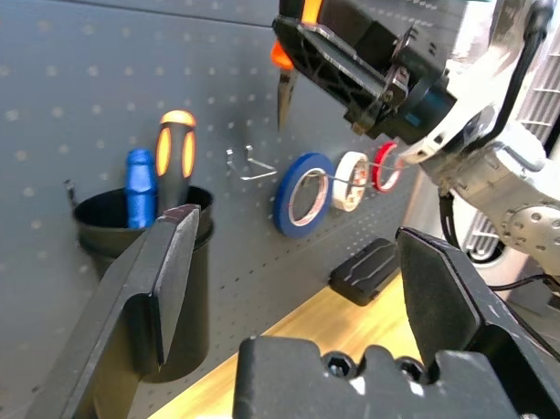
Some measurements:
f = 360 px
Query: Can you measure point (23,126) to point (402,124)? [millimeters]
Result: approximately 246 mm
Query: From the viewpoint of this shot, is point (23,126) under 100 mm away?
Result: no
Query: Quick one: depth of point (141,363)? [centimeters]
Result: approximately 8.9 cm
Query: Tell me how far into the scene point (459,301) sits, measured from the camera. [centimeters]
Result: approximately 8.7 cm
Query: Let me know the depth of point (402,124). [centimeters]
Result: approximately 25.5 cm
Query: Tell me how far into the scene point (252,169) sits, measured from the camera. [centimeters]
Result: approximately 38.4 cm
